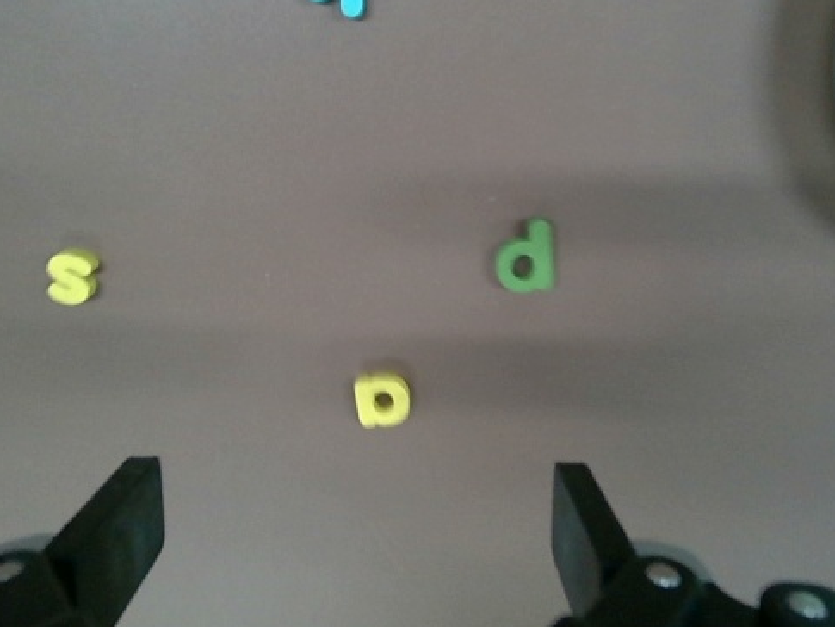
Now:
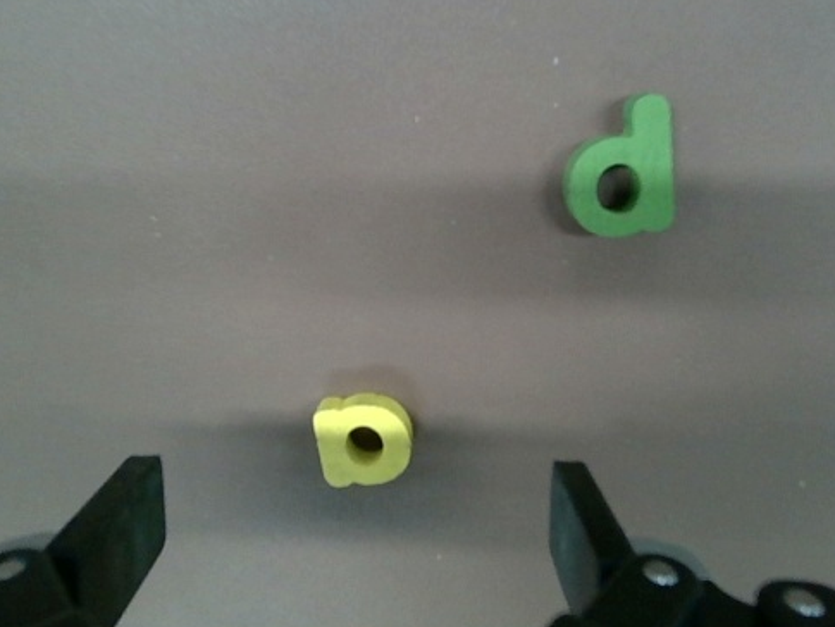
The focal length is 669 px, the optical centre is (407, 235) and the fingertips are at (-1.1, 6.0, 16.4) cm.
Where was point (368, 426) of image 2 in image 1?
[385, 391]
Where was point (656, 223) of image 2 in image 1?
[545, 285]
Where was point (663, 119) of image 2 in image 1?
[547, 234]
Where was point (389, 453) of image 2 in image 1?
[398, 407]
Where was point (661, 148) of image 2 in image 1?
[547, 248]
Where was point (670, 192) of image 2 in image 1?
[552, 270]
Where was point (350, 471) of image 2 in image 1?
[375, 417]
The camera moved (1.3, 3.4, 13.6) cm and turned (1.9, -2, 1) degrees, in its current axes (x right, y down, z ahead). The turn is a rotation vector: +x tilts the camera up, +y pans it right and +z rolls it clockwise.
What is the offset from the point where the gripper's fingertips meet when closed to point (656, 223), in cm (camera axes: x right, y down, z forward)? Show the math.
Same point in image 1: (545, 285)
Lens distortion: small
Without the rotation = (545, 285) rotated by (-1.9, 2, -1) degrees = (571, 305)
Shift in x = 571 - 656 = -85 px
Pixels from centre = 571 - 407 = 164 px
Depth = (focal length · move right - pixels from centre · move ahead) / shift = (669 · 1.3 - 164 · 13.6) / (-85) = (869.7 - 2230.4) / (-85) = -1360.7 / (-85) = 16.0 cm
Right of the camera = (x - centre x) · depth / focal length = (656 - 407) · 16.0 / 669 = 6.0 cm
Down from the camera = (y - centre y) · depth / focal length = (223 - 235) · 16.0 / 669 = -0.3 cm
From the fingertips = (right, down, depth) - fingertips = (6.0, -0.3, 16.0) - (-1.1, 6.0, 16.4) = (7.1, -6.3, -0.4) cm
If I closed now, would that point be between the fingertips? no
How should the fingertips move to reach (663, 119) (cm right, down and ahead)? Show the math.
Same point in image 1: (547, 234)
Lens distortion: small
Without the rotation = (547, 234) rotated by (-1.9, 2, -1) degrees = (572, 254)
Shift in y = 254 - 119 = 135 px
Pixels from centre = 254 - 235 = 19 px
Depth = (focal length · move down - pixels from centre · move ahead) / shift = (669 · 3.4 - 19 · 13.6) / 135 = (2274.6 - 258.4) / 135 = 2016.2 / 135 = 14.9 cm
Right of the camera = (x - centre x) · depth / focal length = (663 - 407) · 14.9 / 669 = 5.7 cm
Down from the camera = (y - centre y) · depth / focal length = (119 - 235) · 14.9 / 669 = -2.6 cm
From the fingertips = (right, down, depth) - fingertips = (5.7, -2.6, 14.9) - (-1.1, 6.0, 16.4) = (6.8, -8.6, -1.5) cm
If I closed now, would that point be between the fingertips? no
